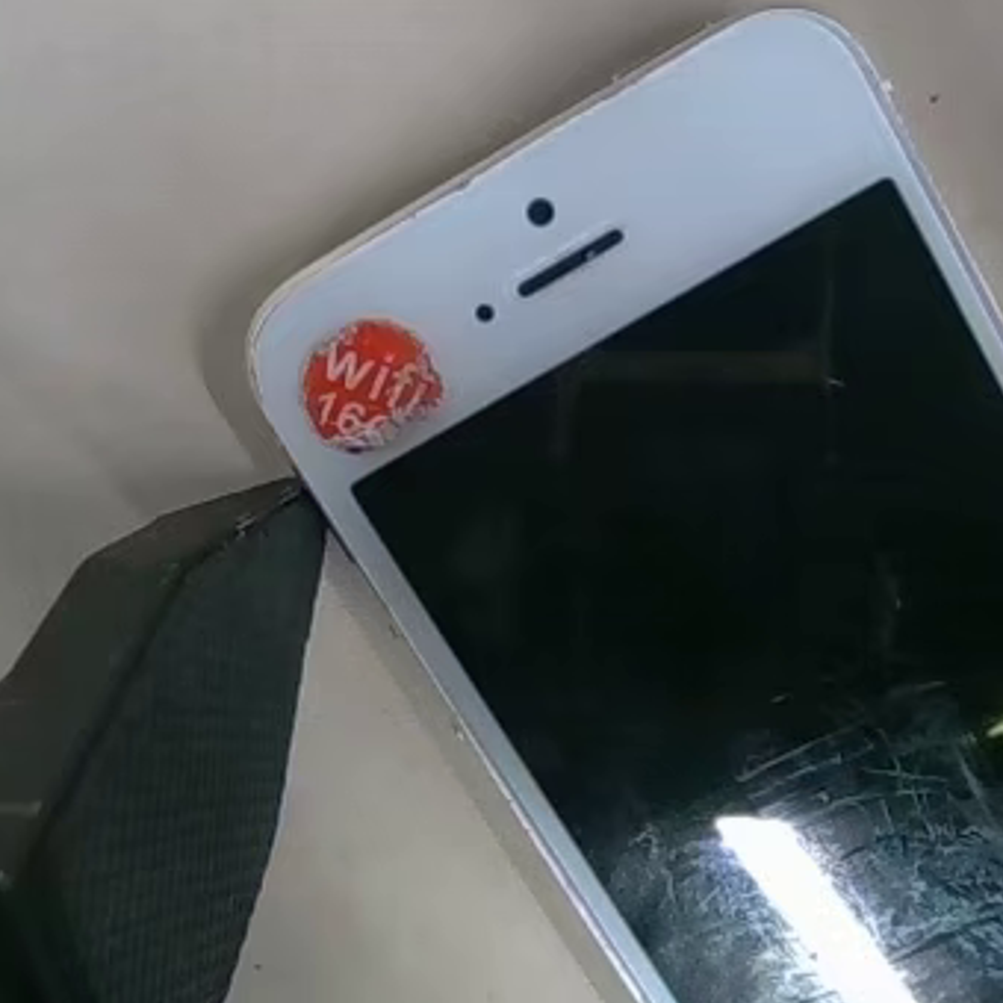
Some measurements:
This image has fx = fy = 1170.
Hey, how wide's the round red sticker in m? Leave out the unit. 0.011
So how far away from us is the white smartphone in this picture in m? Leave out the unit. 0.101
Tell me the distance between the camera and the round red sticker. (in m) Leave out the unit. 0.095
